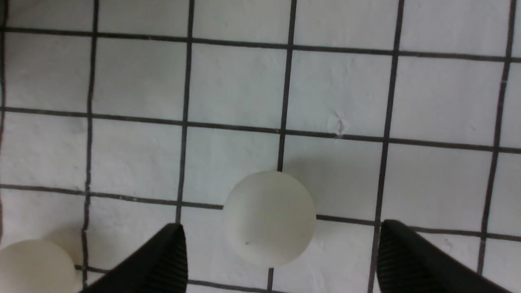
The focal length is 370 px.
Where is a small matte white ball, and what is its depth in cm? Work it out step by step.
Location: (270, 212)
Opposite edges: (268, 172), (271, 267)
Span in the image = sqrt((271 - 268)^2 + (267 - 172)^2) = 95 px
Actual span ≈ 4.4 cm
Depth = focal length * actual span / span in the image = 370 * 4.4 / 95 = 17.1 cm
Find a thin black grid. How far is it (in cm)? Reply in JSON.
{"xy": [498, 133], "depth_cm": 16.0}
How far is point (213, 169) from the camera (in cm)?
17.3
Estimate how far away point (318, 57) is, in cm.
16.4
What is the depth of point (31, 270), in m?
0.17
